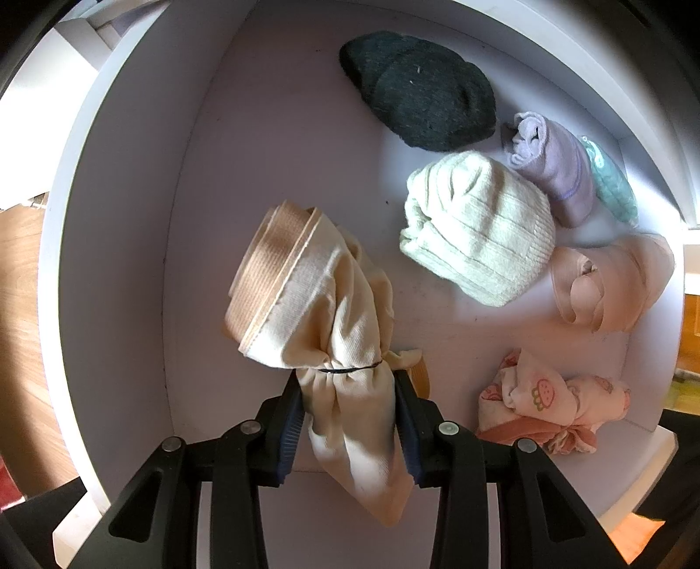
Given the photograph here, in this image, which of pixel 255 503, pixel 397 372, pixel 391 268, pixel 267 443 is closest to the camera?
pixel 255 503

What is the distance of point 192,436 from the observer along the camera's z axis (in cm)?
13.4

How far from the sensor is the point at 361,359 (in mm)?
83

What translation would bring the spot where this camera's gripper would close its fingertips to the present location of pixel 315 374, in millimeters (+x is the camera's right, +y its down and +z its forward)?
(-12, -10, -41)

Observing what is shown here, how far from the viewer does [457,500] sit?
4.4 cm

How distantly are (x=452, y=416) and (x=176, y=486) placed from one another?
0.498 ft

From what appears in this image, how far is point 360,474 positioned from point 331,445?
0.055 feet

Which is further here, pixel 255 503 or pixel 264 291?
pixel 264 291

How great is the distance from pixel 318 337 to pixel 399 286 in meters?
0.070

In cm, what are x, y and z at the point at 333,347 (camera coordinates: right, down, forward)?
(-0.5, 1.4, 8.3)

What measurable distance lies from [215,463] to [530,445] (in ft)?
0.282

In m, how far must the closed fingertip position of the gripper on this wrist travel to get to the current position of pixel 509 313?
0.105

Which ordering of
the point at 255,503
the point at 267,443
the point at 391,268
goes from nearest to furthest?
the point at 255,503, the point at 267,443, the point at 391,268

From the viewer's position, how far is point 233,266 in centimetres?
13.0

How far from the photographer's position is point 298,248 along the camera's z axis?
0.253ft

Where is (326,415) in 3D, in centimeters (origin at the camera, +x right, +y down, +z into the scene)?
(-0.8, 4.0, 9.0)

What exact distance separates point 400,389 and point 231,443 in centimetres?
5.9

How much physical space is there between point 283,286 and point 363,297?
2.5cm

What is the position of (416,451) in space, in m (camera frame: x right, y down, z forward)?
(0.019, 0.041, 0.065)

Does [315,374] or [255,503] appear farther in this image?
[315,374]

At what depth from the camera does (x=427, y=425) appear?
7.2 cm

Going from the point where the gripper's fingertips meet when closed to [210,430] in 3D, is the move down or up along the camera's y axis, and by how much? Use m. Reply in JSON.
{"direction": "down", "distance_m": 0.043}

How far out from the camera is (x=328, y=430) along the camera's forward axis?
0.090 metres

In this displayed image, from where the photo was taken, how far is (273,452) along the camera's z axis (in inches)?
2.48

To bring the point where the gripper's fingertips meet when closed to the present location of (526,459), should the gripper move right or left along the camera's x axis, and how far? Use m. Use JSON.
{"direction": "right", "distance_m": 0.048}

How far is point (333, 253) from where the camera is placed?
0.256ft
